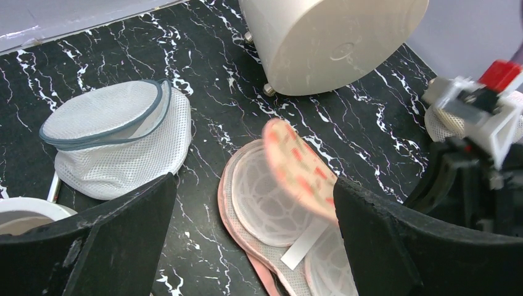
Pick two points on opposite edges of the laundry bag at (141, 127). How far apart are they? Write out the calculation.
True size ≈ 18.6 cm
Edges: (55, 164), (189, 108)
Size in the image = sqrt((189 - 55)^2 + (164 - 108)^2) = 145 px
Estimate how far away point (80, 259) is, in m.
0.07
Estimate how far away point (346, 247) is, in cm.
12.8
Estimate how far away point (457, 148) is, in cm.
22.2
